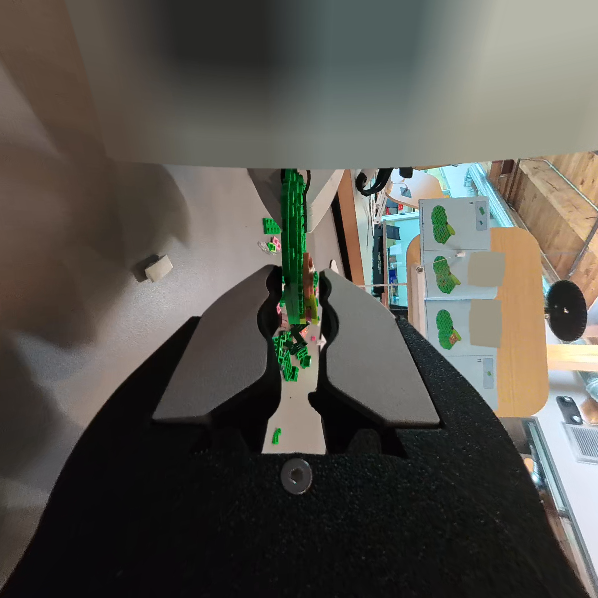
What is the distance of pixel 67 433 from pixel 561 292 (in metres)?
2.495

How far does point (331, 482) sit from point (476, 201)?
1.922ft

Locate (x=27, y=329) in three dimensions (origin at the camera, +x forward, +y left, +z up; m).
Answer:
(0.095, 0.095, -0.010)

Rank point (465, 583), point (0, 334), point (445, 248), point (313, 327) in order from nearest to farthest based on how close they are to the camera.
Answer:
1. point (465, 583)
2. point (0, 334)
3. point (313, 327)
4. point (445, 248)

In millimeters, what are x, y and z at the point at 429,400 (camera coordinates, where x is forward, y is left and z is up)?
(68, -33, -25)

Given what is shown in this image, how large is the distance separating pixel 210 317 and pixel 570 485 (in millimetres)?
4392

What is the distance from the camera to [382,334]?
87 millimetres

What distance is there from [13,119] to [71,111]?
0.076 ft

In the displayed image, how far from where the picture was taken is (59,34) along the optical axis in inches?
4.08

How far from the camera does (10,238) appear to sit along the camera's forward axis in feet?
0.297

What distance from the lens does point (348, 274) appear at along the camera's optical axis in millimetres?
754

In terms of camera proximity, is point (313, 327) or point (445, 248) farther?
point (445, 248)

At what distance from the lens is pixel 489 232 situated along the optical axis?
0.486 m

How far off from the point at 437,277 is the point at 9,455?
1.754ft

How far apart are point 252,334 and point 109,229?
0.091m

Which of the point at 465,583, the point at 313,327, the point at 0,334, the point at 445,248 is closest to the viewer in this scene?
the point at 465,583

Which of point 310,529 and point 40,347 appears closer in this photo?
point 310,529

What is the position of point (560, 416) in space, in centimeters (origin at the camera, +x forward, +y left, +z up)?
(320.1, -310.9, -137.3)

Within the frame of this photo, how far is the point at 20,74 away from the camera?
0.304 ft

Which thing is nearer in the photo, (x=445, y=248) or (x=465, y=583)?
(x=465, y=583)

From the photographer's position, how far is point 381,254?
9.641ft

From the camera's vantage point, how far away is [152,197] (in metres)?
0.144

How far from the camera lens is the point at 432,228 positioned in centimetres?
49.2
